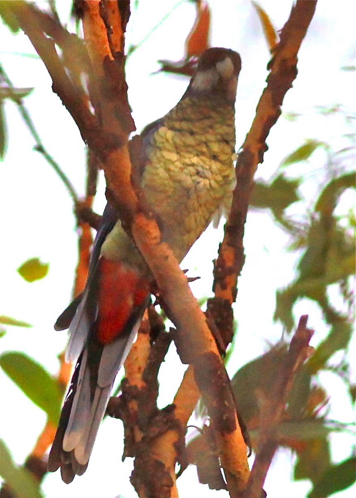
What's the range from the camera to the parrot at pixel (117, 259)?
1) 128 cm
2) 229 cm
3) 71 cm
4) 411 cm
3
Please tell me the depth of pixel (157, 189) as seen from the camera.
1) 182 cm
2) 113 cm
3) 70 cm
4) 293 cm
3
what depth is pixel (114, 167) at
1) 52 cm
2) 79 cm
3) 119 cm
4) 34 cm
1
